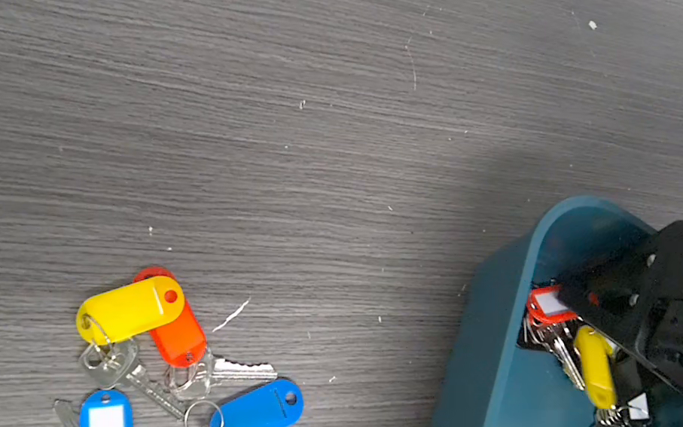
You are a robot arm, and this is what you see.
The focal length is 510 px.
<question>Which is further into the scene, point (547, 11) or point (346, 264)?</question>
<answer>point (547, 11)</answer>
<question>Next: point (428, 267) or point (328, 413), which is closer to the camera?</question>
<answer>point (328, 413)</answer>
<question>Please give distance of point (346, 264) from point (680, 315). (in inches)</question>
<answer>6.0</answer>
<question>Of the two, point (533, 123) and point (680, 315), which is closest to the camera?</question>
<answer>point (680, 315)</answer>
